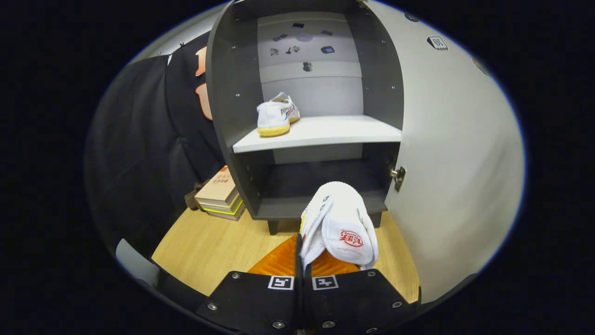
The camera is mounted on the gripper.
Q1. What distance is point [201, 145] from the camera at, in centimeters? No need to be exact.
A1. That's 76 cm.

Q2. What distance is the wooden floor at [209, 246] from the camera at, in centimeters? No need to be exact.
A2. That's 36 cm.

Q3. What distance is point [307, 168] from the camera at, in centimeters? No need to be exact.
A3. That's 50 cm.

